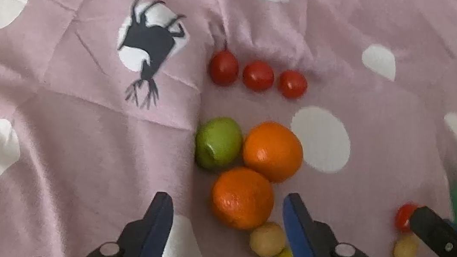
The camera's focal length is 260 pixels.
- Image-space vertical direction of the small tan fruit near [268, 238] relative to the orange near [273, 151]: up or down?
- down
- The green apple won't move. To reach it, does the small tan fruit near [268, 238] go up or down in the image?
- up
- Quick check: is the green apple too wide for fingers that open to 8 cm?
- no
